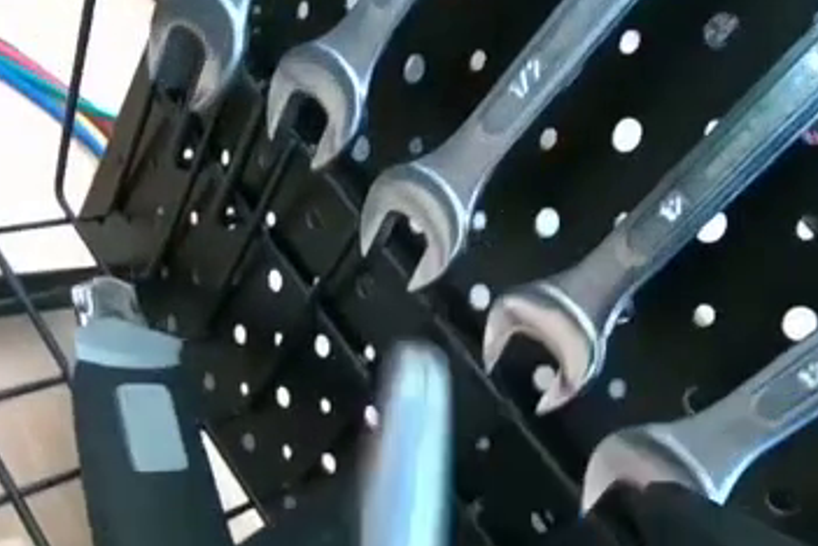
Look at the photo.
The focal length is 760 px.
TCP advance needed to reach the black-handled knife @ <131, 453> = 3.0 in
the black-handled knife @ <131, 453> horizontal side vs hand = left
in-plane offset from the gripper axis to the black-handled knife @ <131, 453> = 3.4 in to the left, 1.2 in down
